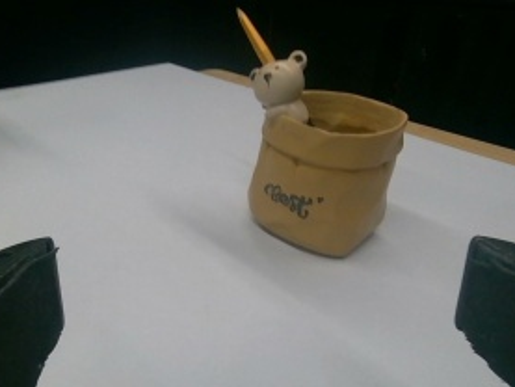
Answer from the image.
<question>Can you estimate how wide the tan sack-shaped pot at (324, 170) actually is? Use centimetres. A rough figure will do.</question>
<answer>7</answer>
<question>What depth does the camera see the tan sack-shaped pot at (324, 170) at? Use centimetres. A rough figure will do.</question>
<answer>21</answer>
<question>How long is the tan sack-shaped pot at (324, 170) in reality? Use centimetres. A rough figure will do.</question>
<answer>10</answer>
